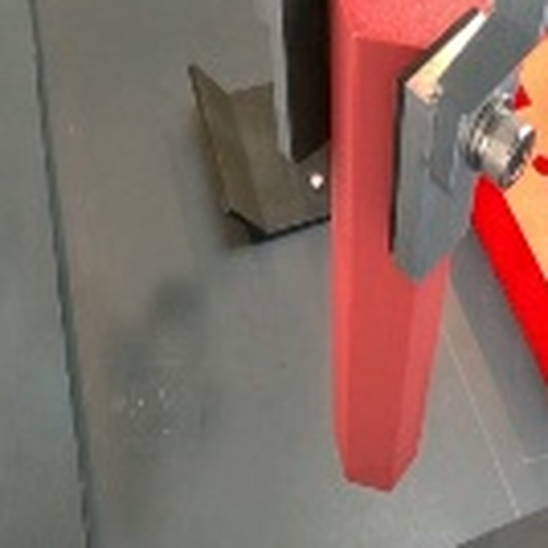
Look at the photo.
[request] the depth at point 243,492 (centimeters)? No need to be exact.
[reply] 39
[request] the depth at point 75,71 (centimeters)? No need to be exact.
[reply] 57
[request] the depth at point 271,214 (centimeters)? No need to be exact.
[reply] 48
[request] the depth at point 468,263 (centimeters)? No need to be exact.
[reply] 46
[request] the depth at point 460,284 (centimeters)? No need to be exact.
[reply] 46
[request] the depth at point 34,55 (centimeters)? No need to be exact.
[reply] 57
